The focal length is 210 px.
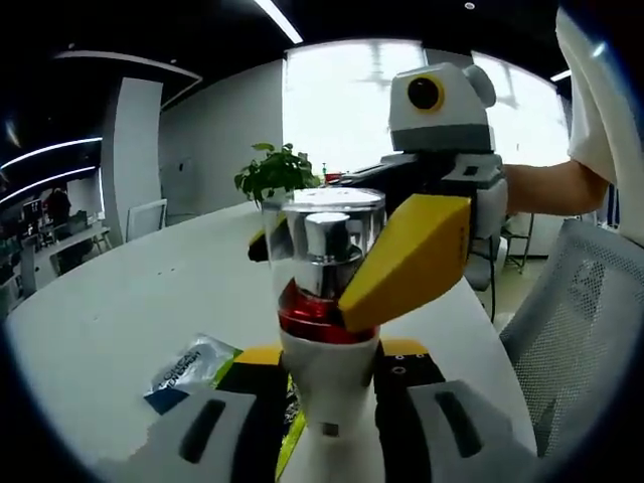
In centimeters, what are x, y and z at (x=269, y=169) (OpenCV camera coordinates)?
(-23.7, -29.3, 82.1)

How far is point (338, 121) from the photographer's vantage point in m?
2.137

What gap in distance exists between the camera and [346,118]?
6.916ft

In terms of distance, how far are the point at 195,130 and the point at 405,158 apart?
11.281 feet

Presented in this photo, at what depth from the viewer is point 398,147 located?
0.139 metres

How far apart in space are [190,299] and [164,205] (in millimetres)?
1130

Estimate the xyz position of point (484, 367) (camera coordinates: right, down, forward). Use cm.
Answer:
(16.0, 12.8, 13.9)

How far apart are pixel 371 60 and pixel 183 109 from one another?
292.3 cm

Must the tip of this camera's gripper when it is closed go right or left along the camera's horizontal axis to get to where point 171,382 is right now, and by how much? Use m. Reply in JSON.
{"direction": "left", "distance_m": 0.153}

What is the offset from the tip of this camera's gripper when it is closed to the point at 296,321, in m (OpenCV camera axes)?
(-0.007, -0.023, -0.058)

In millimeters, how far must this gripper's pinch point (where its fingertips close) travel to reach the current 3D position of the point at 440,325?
177

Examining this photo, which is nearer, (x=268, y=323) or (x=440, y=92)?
(x=440, y=92)

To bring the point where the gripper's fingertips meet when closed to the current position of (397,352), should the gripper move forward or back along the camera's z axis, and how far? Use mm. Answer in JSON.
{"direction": "back", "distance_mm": 42}

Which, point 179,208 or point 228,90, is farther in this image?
point 179,208

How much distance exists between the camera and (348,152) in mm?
2227

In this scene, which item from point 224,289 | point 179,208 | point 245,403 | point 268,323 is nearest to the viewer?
point 245,403

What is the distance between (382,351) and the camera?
8.5 centimetres

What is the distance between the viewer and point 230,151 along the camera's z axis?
7.971 ft

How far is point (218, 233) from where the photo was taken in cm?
66.4

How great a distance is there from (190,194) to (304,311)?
135.11 inches

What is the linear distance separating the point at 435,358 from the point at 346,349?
16.8cm

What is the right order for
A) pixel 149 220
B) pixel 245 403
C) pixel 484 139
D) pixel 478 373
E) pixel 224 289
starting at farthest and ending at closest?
pixel 149 220 → pixel 224 289 → pixel 478 373 → pixel 484 139 → pixel 245 403

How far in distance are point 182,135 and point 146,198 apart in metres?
1.255

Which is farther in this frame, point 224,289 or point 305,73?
point 305,73

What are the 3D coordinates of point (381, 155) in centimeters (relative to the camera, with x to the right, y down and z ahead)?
(61.2, -93.9, 215.7)

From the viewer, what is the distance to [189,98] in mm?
2302

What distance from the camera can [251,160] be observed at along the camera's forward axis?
242.4 centimetres
